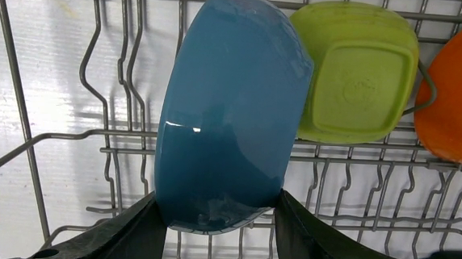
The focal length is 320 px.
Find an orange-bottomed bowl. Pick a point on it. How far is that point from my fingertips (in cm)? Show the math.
Where the fingertips would meet: pixel (219, 197), depth ≈ 14.9 cm
Orange-bottomed bowl: pixel (450, 124), depth ≈ 22.3 cm
Forward = object depth − fingertip depth = 22.3 − 14.9 = 7.4 cm
Right of the fingertips ≈ 16.1 cm
Down from the fingertips ≈ -4.2 cm
Total distance = √(forward² + right² + down²) = √(7.4² + 16.1² + (-4.2)²) = 18.2 cm
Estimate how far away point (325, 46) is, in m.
0.190
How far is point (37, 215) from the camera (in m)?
0.292
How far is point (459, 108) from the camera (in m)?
0.214
